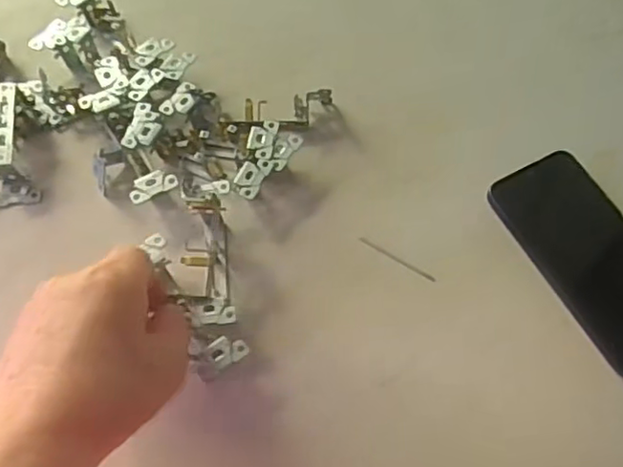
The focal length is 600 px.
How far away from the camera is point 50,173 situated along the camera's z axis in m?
0.476

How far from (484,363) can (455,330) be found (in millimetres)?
29

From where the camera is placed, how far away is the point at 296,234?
43.6 cm

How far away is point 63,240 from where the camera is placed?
0.450 metres

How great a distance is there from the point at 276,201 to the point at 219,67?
0.136 meters

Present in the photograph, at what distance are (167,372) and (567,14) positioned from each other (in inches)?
17.99

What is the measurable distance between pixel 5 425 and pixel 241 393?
14.6 centimetres

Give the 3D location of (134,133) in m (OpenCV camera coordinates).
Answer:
(-0.123, -0.070, 0.454)

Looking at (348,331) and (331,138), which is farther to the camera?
(331,138)

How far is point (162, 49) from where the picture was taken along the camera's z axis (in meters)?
0.498

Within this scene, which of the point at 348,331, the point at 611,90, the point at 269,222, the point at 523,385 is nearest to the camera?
the point at 523,385

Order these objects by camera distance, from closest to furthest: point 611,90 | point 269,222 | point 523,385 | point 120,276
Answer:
point 120,276 → point 523,385 → point 269,222 → point 611,90

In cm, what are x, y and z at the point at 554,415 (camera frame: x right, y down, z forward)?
(15.2, 11.4, 35.5)

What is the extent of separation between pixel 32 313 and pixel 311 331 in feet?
0.546

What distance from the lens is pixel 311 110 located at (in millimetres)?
488

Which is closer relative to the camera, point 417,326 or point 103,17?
point 417,326

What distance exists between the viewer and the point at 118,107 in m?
0.478

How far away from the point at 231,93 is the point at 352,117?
3.87 inches

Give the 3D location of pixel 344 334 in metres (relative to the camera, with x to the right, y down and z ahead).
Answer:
(0.023, 0.068, 0.401)

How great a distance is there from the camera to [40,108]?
0.493 metres

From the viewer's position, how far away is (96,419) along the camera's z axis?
270mm

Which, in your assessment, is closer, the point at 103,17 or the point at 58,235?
the point at 58,235

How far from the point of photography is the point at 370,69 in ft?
1.661
